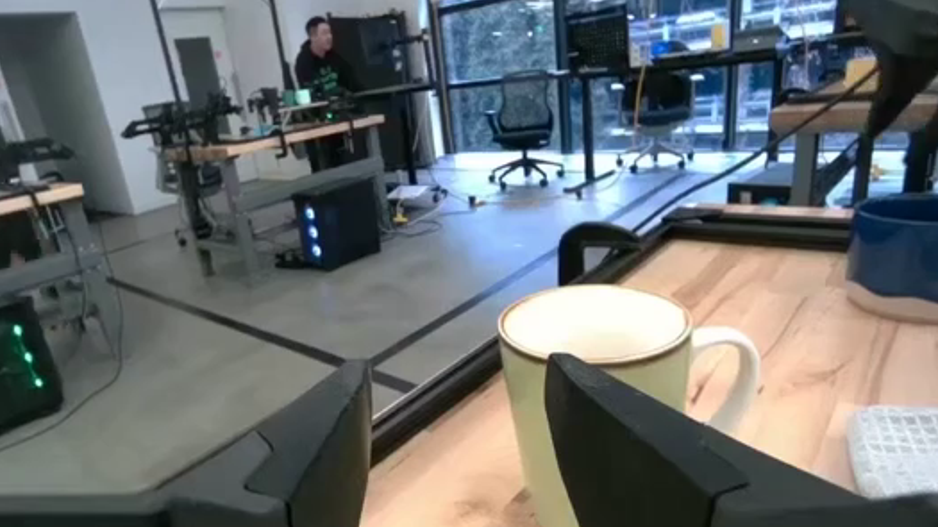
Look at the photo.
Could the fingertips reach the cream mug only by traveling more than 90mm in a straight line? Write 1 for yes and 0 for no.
1
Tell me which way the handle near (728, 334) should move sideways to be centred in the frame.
left
